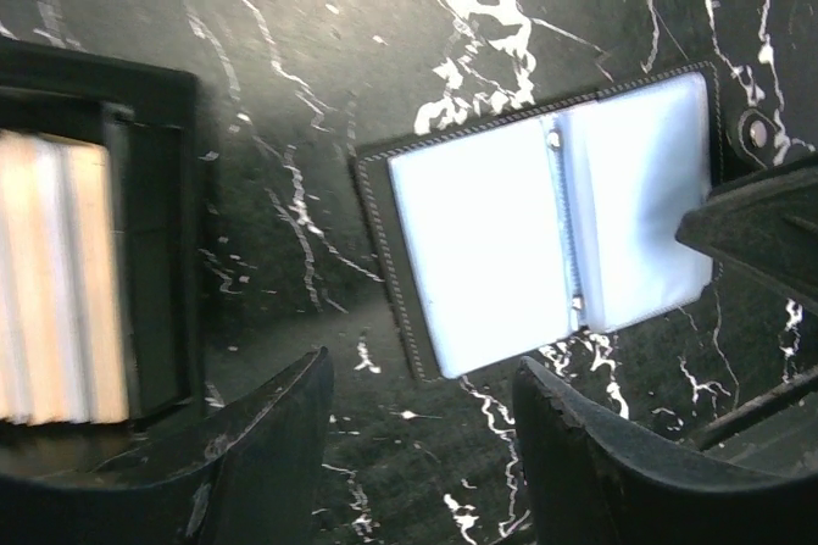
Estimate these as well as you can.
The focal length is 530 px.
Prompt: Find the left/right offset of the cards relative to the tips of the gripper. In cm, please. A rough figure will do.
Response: 11 centimeters left

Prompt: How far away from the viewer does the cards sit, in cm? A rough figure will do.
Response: Roughly 14 centimeters

